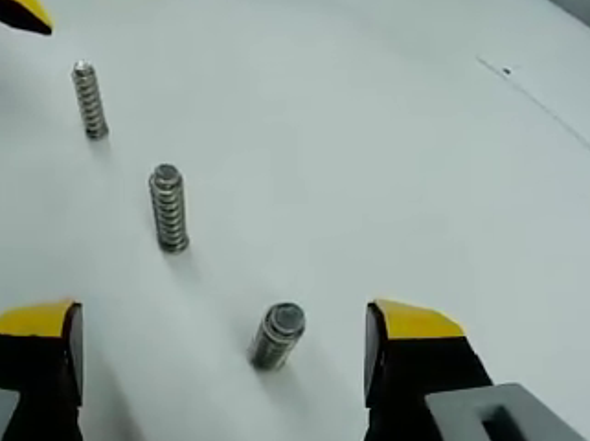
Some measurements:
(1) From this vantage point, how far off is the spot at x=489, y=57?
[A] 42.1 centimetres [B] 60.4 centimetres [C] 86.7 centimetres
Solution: [A] 42.1 centimetres
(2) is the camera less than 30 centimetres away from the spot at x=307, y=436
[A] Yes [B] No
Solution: [A] Yes
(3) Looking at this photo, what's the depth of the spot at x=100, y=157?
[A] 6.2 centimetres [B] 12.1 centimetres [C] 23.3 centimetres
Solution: [C] 23.3 centimetres
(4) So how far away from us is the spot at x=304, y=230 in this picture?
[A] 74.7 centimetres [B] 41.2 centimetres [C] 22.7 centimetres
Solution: [C] 22.7 centimetres
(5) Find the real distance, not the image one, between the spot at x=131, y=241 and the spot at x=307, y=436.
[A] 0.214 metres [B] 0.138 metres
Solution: [B] 0.138 metres
